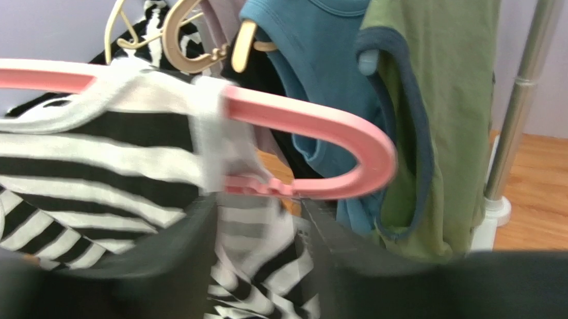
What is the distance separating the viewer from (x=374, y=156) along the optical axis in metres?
0.156

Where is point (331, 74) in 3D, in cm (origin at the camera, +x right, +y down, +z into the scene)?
(5.4, -9.7, 38.6)

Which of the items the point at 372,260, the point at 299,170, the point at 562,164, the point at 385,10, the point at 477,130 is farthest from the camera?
the point at 562,164

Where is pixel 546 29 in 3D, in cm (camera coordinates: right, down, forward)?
(27.1, -13.5, 36.2)

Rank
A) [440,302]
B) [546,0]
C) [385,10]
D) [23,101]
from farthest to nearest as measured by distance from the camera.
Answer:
[23,101] > [546,0] > [385,10] > [440,302]

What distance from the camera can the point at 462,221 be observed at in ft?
1.459

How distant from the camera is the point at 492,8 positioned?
409 millimetres

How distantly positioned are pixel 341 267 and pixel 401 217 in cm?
38.6

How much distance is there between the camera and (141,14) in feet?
2.992

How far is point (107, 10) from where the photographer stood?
83.2 cm

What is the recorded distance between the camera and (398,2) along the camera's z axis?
0.853ft

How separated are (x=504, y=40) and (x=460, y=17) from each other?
0.322 meters

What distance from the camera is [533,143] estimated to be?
2.217 feet

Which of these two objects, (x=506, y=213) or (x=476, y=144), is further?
(x=506, y=213)

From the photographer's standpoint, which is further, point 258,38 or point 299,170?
point 299,170

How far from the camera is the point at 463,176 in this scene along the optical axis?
42.5 centimetres

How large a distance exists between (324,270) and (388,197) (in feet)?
1.168

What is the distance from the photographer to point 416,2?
27.8cm

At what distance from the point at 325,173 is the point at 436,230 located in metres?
0.154

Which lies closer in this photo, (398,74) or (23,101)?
(398,74)

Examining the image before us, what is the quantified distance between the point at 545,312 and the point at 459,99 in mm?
419

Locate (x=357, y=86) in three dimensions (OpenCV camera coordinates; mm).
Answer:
(89, -89, 415)

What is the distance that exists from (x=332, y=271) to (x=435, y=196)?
14.28 inches
